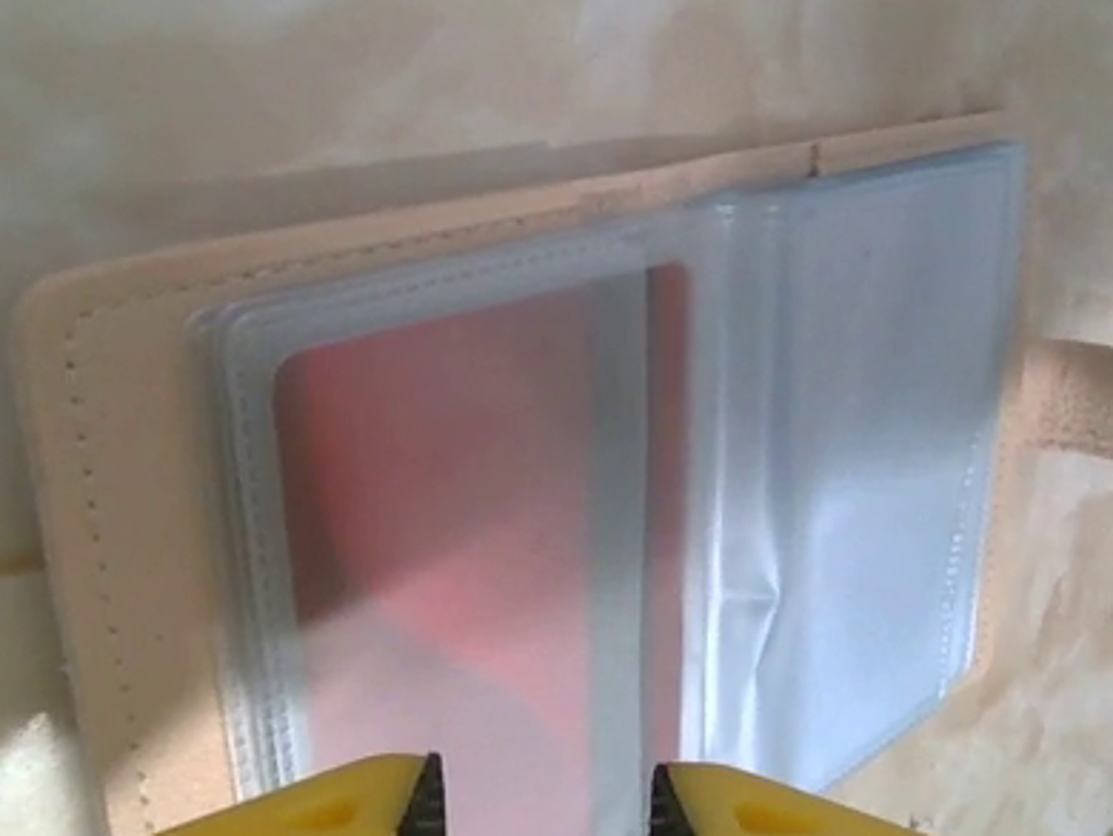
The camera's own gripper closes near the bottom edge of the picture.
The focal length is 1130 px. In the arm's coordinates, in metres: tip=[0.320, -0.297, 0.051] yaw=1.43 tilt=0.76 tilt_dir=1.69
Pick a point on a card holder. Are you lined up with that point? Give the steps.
Card holder: at (569, 486)
Where the gripper would land if it went straight down: (352, 676)
Offset right in the image ≈ 0.029 m
Offset up in the image ≈ 0.014 m
Image right, in the arm's axes = (cos(yaw), sin(yaw)) = (cos(1.43), sin(1.43)) = (0.140, 0.990)
Image up, in the arm's axes = (-sin(yaw), cos(yaw)) = (-0.990, 0.140)
Move = offset right × image right + offset up × image up = 0.029 × (0.140, 0.990) + 0.014 × (-0.990, 0.140) = (-0.010, 0.031) m
Target = tip + move = (0.320, -0.297) + (-0.010, 0.031) = (0.310, -0.266) m
Length of the move = √((-0.010)² + 0.031²) = 0.033 m
Lined up (within 0.02 m)? 0.033 ≥ 0.02, so no
